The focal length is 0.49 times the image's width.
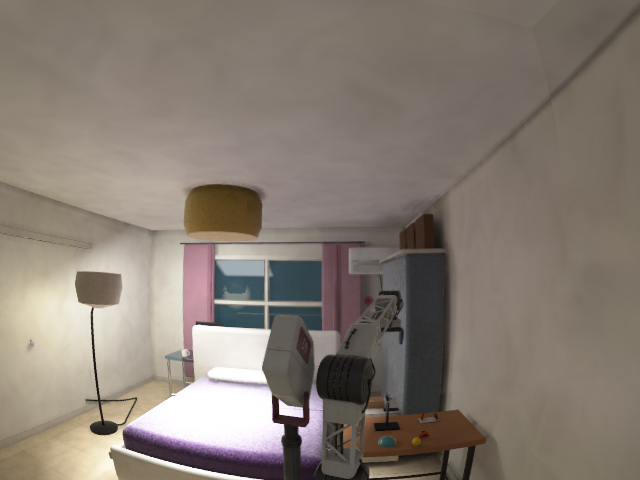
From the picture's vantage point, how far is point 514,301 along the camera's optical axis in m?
1.58

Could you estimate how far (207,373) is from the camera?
3611mm

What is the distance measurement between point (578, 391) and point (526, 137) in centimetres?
130.4

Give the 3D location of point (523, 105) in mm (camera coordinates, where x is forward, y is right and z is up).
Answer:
(1228, 1013, 669)

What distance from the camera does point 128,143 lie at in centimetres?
166.0

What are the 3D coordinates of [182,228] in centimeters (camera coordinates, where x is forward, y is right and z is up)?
(484.6, -227.9, 19.1)

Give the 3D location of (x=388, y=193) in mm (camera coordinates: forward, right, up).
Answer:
(2928, 656, 446)

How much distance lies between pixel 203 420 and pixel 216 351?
1443 mm

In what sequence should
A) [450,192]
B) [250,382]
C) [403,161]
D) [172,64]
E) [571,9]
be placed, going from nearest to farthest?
1. [571,9]
2. [172,64]
3. [403,161]
4. [450,192]
5. [250,382]

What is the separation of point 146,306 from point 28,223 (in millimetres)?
2731

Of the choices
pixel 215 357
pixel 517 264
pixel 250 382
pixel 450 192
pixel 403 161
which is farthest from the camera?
pixel 215 357

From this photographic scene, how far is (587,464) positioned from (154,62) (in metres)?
2.41

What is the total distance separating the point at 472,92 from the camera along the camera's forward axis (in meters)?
1.20

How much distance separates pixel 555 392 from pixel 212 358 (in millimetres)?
3662

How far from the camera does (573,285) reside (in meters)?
1.05

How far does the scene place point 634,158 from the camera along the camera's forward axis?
2.172 ft

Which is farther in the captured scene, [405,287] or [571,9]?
[405,287]

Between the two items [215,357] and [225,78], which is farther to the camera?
[215,357]

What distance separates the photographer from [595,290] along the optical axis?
2.957ft

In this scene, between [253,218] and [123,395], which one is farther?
[123,395]

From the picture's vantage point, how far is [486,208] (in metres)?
1.97

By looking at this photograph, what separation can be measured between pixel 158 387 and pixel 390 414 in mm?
3813

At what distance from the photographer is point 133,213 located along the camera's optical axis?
3628 millimetres
